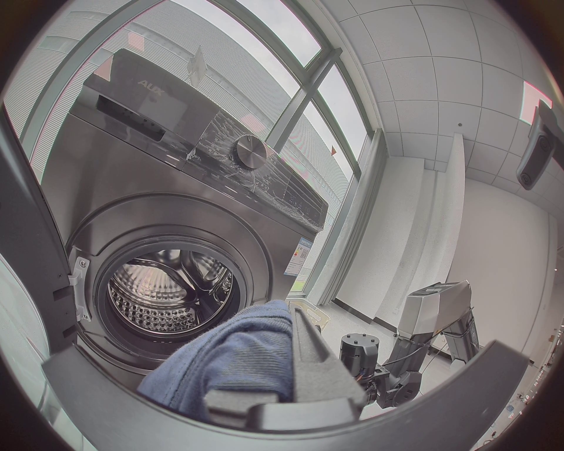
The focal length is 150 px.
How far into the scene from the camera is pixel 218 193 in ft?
0.765

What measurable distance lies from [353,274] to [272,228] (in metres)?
2.304

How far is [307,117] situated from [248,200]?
135.0cm

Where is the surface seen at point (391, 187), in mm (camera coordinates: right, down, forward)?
(1878, -643, 2226)

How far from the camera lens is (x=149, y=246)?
18.5cm

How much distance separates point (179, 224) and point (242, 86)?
117.5 cm

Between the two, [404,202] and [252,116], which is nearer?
[252,116]

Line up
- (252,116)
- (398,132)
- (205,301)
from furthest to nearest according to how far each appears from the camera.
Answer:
(398,132) > (252,116) > (205,301)

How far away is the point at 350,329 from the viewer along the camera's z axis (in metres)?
1.483

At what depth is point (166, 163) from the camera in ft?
0.560

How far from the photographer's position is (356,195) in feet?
6.257

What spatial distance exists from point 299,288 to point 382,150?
8.415 feet

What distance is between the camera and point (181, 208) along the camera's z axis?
0.207 metres

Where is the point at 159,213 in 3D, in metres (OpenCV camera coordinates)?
(-0.180, -0.017, 0.189)

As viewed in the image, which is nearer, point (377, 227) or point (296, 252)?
point (296, 252)

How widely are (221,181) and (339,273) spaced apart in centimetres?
207.9

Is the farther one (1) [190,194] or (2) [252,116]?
(2) [252,116]

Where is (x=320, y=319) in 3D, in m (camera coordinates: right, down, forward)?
(0.240, 0.588, 0.832)

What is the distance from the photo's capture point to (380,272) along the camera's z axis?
1.968 metres

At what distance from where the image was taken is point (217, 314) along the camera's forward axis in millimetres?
376

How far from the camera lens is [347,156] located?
174.7 centimetres

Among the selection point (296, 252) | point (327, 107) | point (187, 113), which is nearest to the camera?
point (187, 113)

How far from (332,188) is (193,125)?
183.1 centimetres
